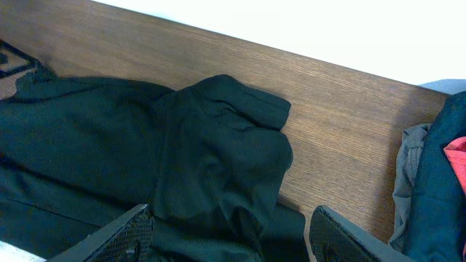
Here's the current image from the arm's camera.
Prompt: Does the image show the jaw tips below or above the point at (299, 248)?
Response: Above.

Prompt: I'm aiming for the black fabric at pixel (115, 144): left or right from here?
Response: left

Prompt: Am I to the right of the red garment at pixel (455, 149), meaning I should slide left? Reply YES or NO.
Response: NO.

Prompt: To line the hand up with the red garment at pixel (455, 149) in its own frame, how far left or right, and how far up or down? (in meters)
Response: right: 0.271, down: 0.068

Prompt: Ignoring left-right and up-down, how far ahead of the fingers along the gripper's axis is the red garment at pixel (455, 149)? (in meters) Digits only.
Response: 0.179

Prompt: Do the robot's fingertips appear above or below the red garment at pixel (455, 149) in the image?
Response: Below.

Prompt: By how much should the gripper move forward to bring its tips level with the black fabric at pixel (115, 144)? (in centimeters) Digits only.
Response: 27.3

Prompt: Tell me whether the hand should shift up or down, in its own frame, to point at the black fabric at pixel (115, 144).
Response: down

